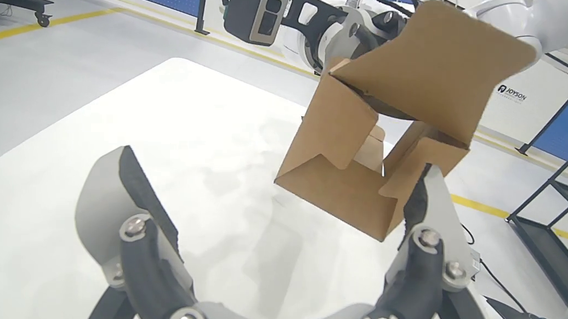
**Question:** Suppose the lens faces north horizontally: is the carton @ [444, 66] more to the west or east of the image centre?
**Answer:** East.

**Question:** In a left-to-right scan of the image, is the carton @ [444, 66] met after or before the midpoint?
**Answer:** After.

